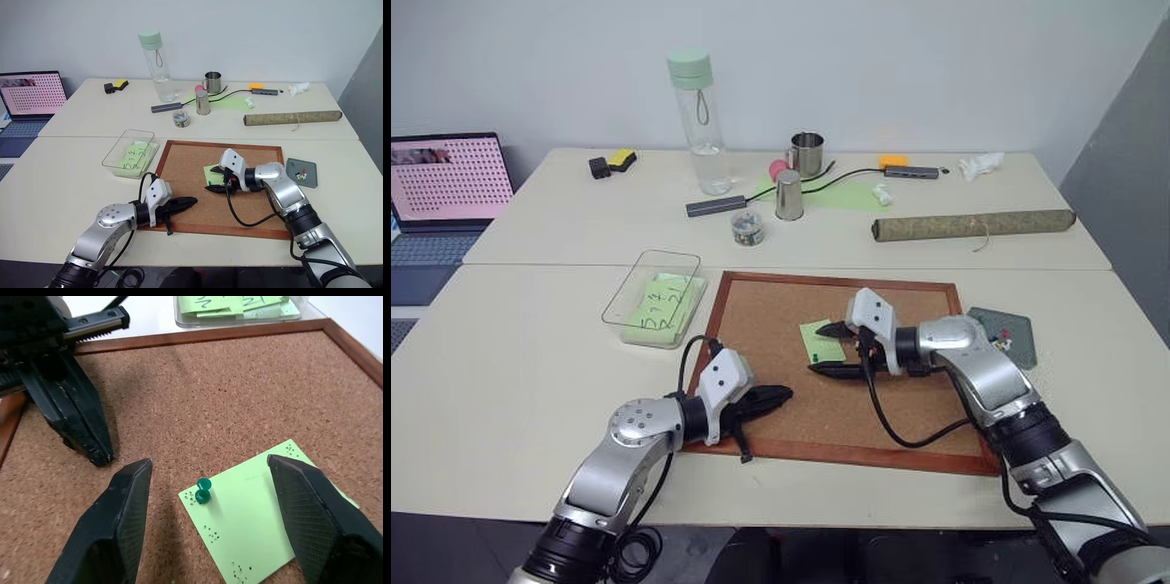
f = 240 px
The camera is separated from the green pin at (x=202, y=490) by 114 mm.
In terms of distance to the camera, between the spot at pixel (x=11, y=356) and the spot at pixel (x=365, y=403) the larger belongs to the spot at pixel (x=365, y=403).
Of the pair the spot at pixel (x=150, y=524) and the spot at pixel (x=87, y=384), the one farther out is the spot at pixel (x=87, y=384).
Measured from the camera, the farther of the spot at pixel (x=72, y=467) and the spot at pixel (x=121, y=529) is the spot at pixel (x=72, y=467).
